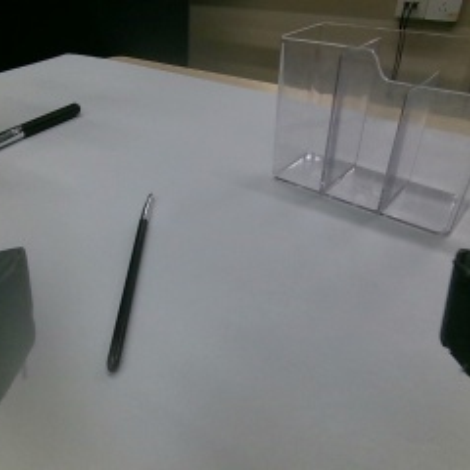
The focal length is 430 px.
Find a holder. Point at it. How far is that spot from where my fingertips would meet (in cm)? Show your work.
Where the fingertips would meet: pixel (230, 266), depth ≈ 11.2 cm
Holder: pixel (394, 96), depth ≈ 23.5 cm
Ahead = object depth - fingertip depth = 23.5 - 11.2 = 12.3 cm
Right of the fingertips ≈ 10.1 cm
Down from the fingertips ≈ -8.5 cm
Straight-line distance = sqrt(ahead^2 + right^2 + down^2) = sqrt(12.3^2 + 10.1^2 + (-8.5)^2) = 18.0 cm
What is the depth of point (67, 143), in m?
0.390
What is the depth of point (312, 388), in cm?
17.6
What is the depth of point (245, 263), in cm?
24.4
